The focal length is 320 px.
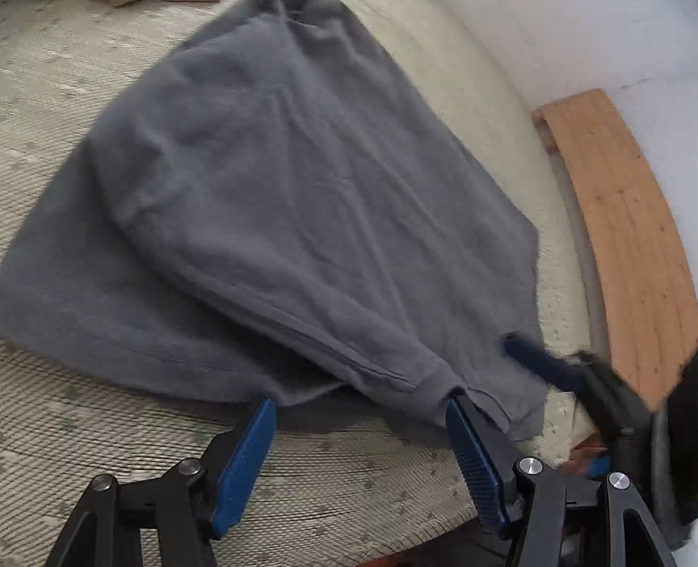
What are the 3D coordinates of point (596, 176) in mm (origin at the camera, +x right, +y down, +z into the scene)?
(1042, -489, 1031)

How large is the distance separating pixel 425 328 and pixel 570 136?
155.9 cm

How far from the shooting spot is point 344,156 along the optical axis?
0.709 ft

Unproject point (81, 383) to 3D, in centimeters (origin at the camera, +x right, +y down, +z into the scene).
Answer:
(-11.1, 3.7, 9.4)

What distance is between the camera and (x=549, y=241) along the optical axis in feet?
2.08

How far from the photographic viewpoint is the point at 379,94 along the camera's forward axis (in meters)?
0.27

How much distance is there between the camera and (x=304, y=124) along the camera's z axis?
19.5cm

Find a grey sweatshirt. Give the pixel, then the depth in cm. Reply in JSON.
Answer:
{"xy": [285, 190], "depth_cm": 17.9}

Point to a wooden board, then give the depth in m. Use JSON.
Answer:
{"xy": [626, 243], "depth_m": 0.879}

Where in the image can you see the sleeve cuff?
(427, 390)

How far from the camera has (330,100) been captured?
223mm

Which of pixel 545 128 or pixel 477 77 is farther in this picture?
pixel 545 128

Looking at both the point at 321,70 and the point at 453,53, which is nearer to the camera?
the point at 321,70

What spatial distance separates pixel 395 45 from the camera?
1.205 ft

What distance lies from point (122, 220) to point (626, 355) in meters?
1.27

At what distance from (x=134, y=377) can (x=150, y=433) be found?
25 millimetres

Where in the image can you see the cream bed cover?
[21,163]

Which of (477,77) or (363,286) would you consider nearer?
(363,286)

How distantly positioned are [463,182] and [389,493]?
307mm

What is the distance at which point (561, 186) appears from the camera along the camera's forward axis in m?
1.20

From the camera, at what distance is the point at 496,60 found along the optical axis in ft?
3.42
